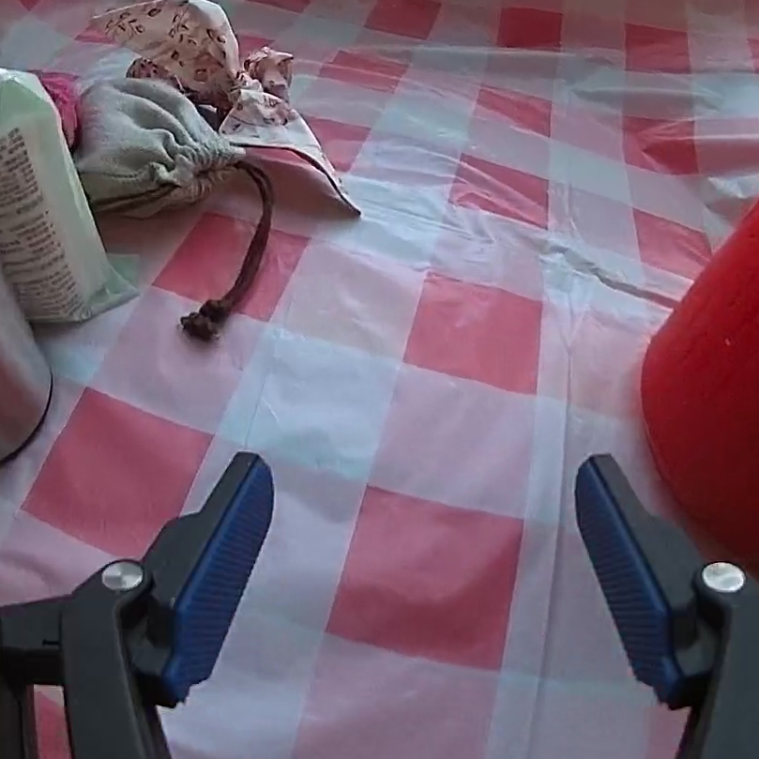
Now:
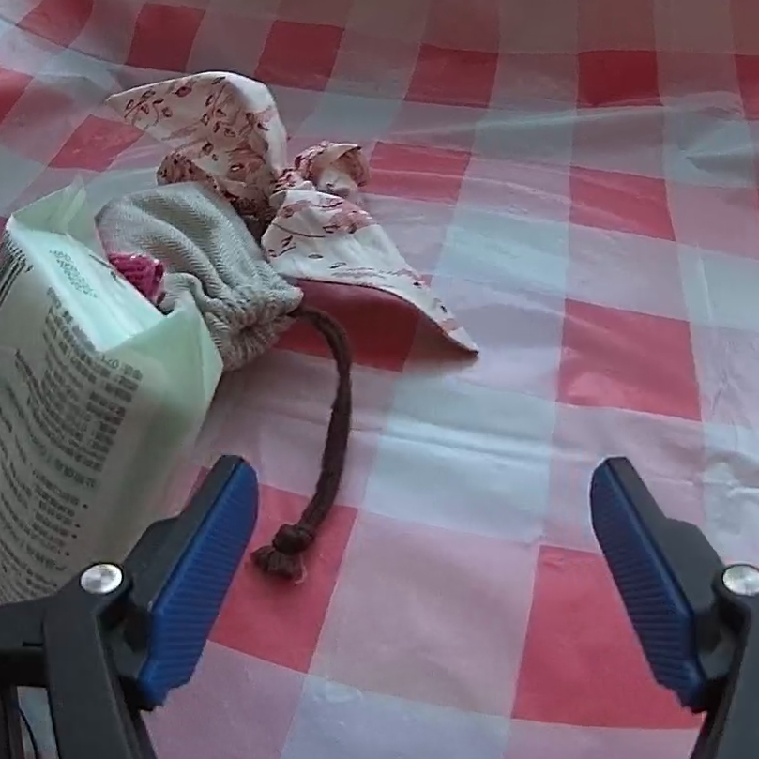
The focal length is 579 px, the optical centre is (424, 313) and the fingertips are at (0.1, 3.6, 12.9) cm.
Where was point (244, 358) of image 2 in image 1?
[198, 190]
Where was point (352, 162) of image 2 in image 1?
[285, 68]
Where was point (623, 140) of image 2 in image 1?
[524, 71]
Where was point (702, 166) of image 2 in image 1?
[582, 96]
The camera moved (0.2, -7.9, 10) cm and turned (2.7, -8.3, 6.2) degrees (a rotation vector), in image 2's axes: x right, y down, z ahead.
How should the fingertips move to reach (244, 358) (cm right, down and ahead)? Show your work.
Match in image 1: (198, 190)
Lens distortion: too large to triangulate
Estimated depth ≈ 19.7 cm
Right of the camera ≈ -6.4 cm
Down from the camera ≈ 1.6 cm
From the fingertips = (right, down, depth) − fingertips = (-6.4, 1.6, 19.7) − (0.1, 3.6, 12.9) = (-6.5, -2.0, 6.8) cm
Would the fingertips close on that exact spot? no
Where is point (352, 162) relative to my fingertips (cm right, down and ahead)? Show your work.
Match in image 1: (285, 68)
Lens distortion: too large to triangulate
Estimated depth ≈ 26.7 cm
Right of the camera ≈ -3.4 cm
Down from the camera ≈ -7.2 cm
From the fingertips = (right, down, depth) − fingertips = (-3.4, -7.2, 26.7) − (0.1, 3.6, 12.9) = (-3.5, -10.8, 13.8) cm
Would the fingertips close on that exact spot? no
